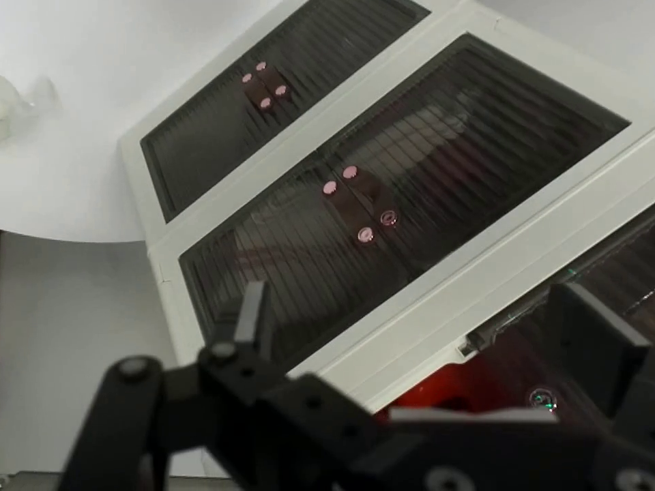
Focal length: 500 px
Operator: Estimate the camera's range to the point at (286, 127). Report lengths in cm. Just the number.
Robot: 58.1
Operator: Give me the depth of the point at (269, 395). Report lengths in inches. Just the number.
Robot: 3.7
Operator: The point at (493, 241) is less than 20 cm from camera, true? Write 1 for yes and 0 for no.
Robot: 0
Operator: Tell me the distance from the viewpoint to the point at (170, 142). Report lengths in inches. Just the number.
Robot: 27.0
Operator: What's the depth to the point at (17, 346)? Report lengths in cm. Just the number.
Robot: 119.7
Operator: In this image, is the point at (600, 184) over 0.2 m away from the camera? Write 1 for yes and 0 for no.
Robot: 1
